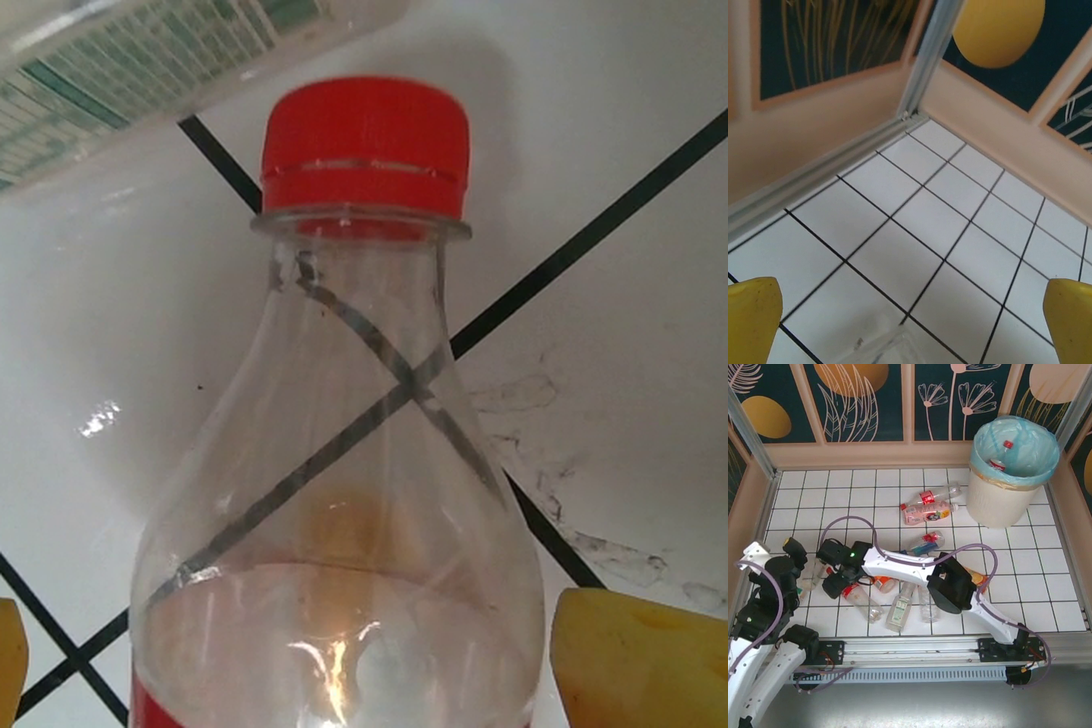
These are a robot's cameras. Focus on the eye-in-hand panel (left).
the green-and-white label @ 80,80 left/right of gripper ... left
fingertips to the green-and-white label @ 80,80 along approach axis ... 0.037 meters
